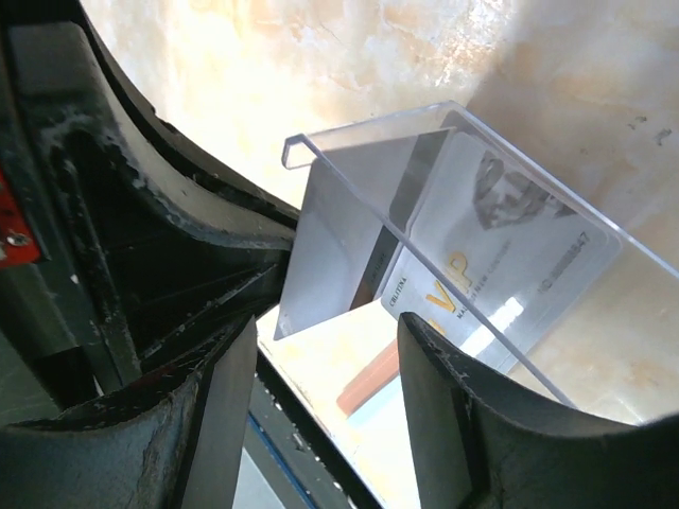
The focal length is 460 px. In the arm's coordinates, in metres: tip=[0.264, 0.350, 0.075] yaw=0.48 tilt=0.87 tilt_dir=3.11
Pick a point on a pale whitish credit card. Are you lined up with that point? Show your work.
Pale whitish credit card: pixel (508, 212)
Spot straight below the gripper: (415, 271)
Error right in the image ~ 0.029 m
Error up in the image ~ 0.031 m
Image right, in the arm's axes = (cos(yaw), sin(yaw)) = (cos(0.48), sin(0.48)) = (0.887, 0.462)
Image up, in the arm's axes = (-sin(yaw), cos(yaw)) = (-0.462, 0.887)
Move = error right * image right + error up * image up = 0.029 * (0.887, 0.462) + 0.031 * (-0.462, 0.887) = (0.011, 0.041) m
Goal = tip + move = (0.264, 0.350) + (0.011, 0.041) = (0.275, 0.391) m
Distance to move = sqrt(0.011**2 + 0.041**2) = 0.042 m
Lined up (within 0.02 m)? 0.042 >= 0.02, so no
